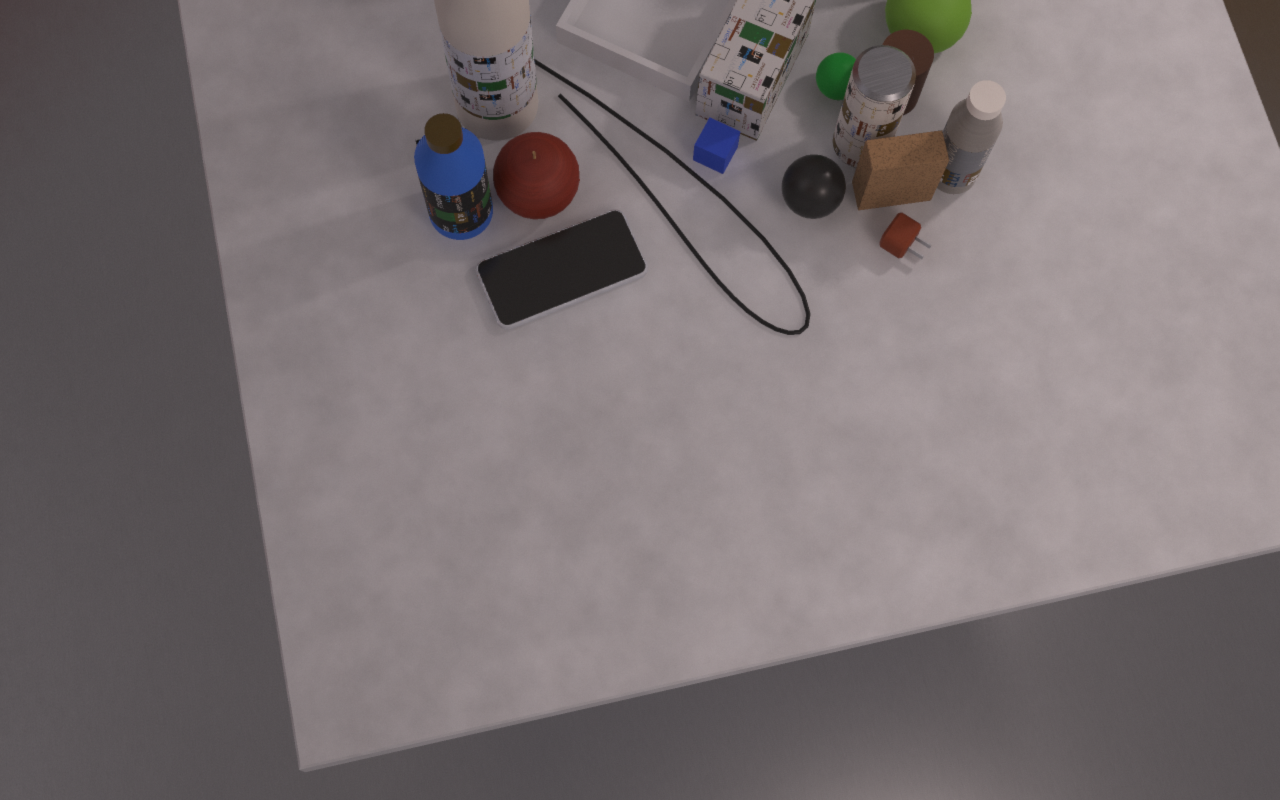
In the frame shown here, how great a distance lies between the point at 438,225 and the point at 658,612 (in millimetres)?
391

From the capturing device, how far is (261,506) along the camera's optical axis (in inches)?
52.11

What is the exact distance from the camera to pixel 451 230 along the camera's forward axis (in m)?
1.381

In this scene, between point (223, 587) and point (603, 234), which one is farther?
point (223, 587)

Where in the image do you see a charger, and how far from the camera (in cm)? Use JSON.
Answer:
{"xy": [902, 236], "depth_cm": 137.9}

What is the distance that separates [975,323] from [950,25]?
0.885ft

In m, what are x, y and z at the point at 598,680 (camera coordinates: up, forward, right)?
(-0.230, 1.284, -0.034)

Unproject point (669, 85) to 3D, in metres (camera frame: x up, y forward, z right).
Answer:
(0.287, 1.434, 0.027)

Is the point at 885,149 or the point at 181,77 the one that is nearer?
the point at 885,149

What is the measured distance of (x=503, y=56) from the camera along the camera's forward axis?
129.4 cm

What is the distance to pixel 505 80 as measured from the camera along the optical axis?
133.1 centimetres

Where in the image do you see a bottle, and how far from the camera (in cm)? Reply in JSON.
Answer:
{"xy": [453, 178], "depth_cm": 129.0}

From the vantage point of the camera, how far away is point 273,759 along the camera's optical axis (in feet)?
6.962

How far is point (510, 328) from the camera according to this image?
1.371m

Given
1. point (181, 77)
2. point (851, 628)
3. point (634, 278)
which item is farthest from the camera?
point (181, 77)

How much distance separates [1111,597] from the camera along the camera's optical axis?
7.241 feet

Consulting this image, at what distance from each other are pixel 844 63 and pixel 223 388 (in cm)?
120.7

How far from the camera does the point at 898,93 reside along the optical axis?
1301 millimetres

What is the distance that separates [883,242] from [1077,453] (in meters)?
0.248
